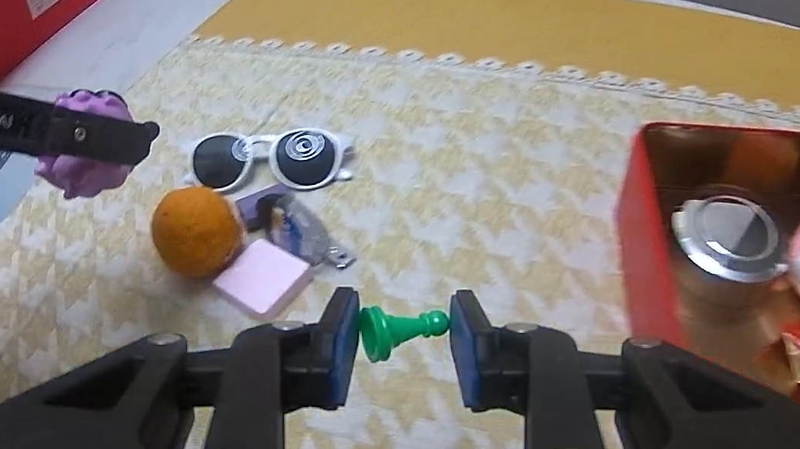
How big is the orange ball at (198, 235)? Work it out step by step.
Actual size ≈ 5.3 cm
Endpoints: (176, 189), (217, 272)
Apparent size = √((217 − 176)² + (272 − 189)²) = 93 px
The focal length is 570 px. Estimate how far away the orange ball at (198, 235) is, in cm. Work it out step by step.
Distance = focal length × actual size ÷ apparent size = 570 × 5.3 ÷ 93 = 32.5 cm
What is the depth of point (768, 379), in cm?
24.4
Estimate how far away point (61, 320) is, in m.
0.308
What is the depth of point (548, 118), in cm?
42.1
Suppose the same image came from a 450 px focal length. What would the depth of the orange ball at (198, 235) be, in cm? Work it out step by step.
Distance = focal length × actual size ÷ apparent size = 450 × 5.3 ÷ 93 = 25.6 cm
